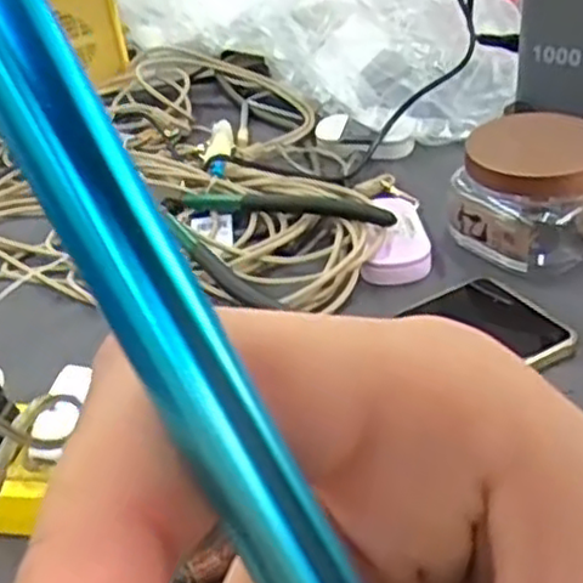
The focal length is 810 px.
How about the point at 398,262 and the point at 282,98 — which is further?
the point at 282,98

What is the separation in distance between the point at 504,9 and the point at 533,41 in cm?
7.0

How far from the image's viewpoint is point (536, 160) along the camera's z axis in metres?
0.483

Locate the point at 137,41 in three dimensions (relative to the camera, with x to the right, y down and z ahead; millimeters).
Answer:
(-162, -264, 837)

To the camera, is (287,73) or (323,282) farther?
(287,73)

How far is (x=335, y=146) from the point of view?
0.655 meters

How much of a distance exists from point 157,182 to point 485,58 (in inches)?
11.12

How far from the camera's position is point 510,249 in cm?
51.4

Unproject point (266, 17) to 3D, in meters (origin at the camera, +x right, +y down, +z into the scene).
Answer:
(-0.023, -0.251, 0.733)

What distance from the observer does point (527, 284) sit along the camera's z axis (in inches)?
19.88

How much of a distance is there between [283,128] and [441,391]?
0.653 meters

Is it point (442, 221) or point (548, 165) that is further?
point (442, 221)

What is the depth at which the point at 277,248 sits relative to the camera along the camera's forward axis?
21.56 inches

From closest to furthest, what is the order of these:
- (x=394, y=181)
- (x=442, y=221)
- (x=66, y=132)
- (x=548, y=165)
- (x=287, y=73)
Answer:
(x=66, y=132), (x=548, y=165), (x=442, y=221), (x=394, y=181), (x=287, y=73)

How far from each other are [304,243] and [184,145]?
0.179 m

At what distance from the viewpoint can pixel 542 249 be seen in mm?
536

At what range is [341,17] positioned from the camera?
72.2cm

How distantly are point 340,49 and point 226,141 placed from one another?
0.125 m

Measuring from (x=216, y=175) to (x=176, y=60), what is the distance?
0.228 meters

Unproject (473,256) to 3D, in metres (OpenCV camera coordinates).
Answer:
(0.118, -0.023, 0.541)

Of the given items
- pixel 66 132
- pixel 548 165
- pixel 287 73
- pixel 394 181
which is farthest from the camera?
pixel 287 73

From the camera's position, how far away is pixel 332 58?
0.663m

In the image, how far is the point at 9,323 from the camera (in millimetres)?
524
